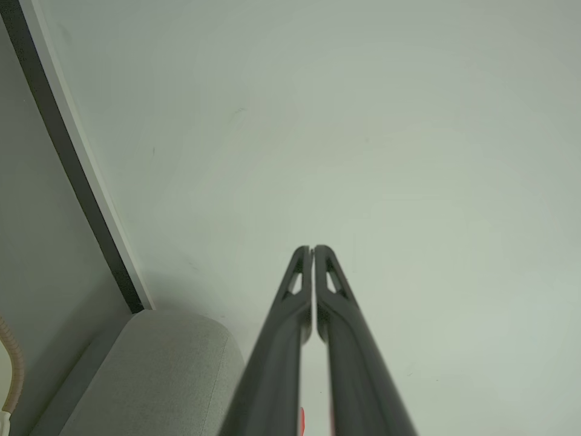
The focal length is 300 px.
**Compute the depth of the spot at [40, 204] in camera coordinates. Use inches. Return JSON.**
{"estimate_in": 22.6}

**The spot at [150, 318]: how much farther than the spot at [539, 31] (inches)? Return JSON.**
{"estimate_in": 8.4}

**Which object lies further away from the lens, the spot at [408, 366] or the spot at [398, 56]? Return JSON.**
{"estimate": "spot at [408, 366]"}

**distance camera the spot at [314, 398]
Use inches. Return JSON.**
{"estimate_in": 38.9}

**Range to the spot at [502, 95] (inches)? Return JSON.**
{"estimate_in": 20.2}

